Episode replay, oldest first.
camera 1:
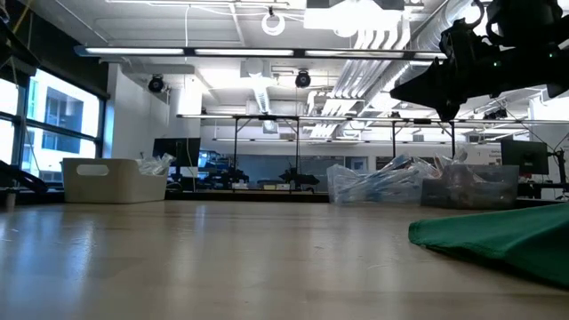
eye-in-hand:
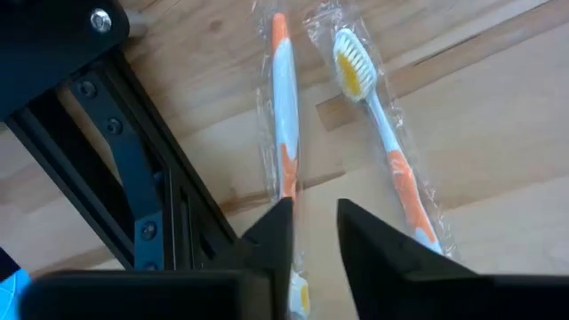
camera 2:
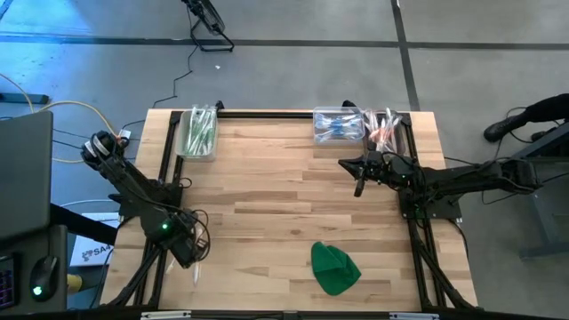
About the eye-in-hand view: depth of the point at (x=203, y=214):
6.8 inches
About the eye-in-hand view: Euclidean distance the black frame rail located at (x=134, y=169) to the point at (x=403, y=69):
5.7 inches
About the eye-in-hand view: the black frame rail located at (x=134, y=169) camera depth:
5.7 inches
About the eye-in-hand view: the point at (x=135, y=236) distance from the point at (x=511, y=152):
7.9 inches
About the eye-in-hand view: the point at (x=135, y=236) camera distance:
5.6 inches
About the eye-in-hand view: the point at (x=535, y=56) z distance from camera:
5.3 inches
